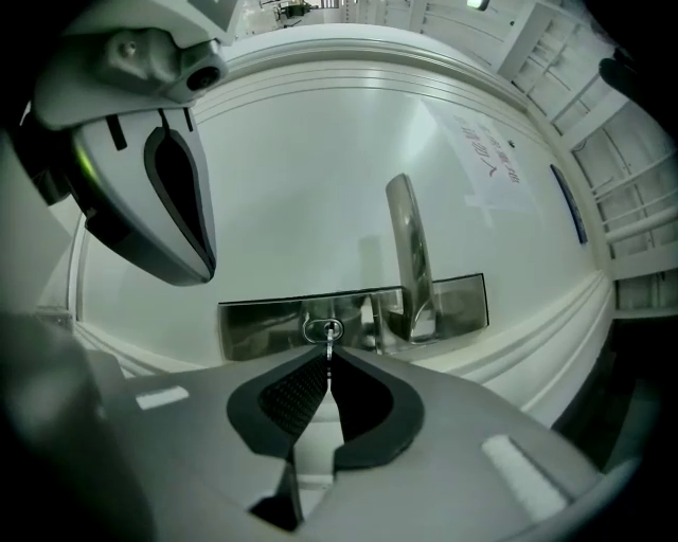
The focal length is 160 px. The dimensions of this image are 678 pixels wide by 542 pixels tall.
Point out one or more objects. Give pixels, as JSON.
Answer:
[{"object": "small silver key", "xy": [329, 343]}]

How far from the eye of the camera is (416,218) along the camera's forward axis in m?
0.110

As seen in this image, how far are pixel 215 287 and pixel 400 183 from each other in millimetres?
231

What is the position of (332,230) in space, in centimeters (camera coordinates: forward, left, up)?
(18.3, 0.6, 4.4)

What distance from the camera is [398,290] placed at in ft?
0.532

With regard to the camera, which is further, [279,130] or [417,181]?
[279,130]

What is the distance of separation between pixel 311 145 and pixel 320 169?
5.6cm

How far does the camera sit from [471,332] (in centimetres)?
15.0

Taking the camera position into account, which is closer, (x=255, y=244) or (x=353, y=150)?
(x=255, y=244)

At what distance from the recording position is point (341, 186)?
0.194 metres

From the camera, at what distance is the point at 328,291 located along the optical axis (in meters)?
0.171

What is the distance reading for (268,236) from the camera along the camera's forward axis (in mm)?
183

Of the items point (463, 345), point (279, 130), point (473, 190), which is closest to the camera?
point (463, 345)

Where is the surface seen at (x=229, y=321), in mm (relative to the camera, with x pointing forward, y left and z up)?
(160, 124, -62)

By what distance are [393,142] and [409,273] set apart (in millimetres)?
229

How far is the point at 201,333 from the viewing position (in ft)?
0.528

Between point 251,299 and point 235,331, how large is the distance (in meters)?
0.042

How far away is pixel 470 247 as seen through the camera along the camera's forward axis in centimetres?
17.7
